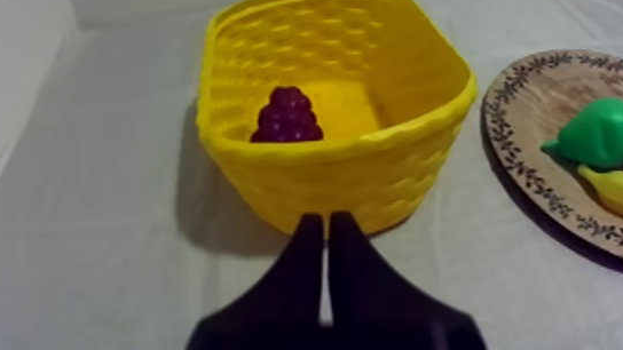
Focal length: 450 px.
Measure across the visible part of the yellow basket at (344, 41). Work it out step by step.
Actual span ≈ 17.5 cm
Edge pixels: (198, 109), (467, 109)
Apparent span = 467 - 198 = 269 px
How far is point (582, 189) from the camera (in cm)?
33.9
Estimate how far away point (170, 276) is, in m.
0.317
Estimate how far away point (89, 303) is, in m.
0.297
